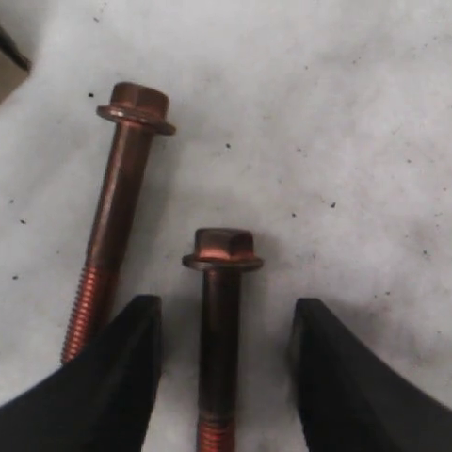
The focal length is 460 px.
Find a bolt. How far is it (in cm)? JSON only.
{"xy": [138, 107], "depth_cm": 11.4}
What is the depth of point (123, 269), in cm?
12.6
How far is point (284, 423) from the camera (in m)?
0.124
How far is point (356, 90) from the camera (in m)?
0.128
